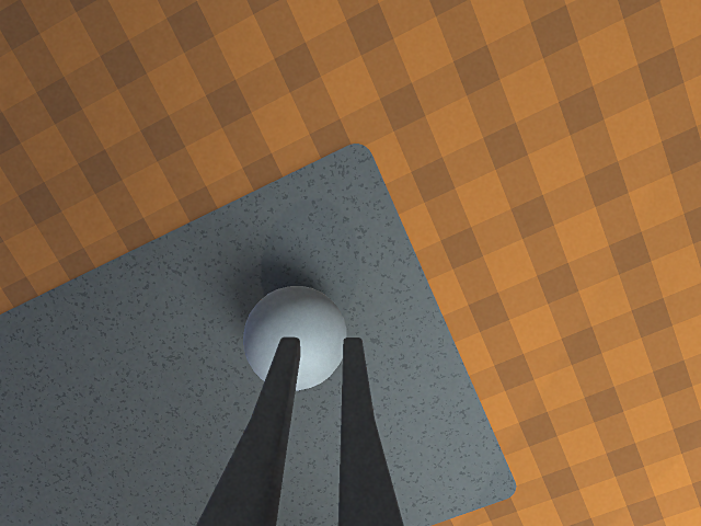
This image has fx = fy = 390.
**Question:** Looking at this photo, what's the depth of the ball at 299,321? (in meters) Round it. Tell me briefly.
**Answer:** Looking through the camera, the ball at 299,321 is about 0.22 meters away.

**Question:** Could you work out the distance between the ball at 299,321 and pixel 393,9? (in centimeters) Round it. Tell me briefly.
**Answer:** The distance of the ball at 299,321 from pixel 393,9 is about 20 centimeters.

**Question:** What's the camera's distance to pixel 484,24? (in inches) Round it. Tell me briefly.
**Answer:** The distance between the lens and pixel 484,24 is 10 inches.

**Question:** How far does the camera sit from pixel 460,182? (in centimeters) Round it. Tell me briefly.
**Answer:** From where the picture was taken, pixel 460,182 is about 26 centimeters away.

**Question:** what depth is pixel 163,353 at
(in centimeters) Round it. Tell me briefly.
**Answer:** From the lens, pixel 163,353 is about 29 centimeters away.

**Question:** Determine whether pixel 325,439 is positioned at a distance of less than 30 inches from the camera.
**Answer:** yes

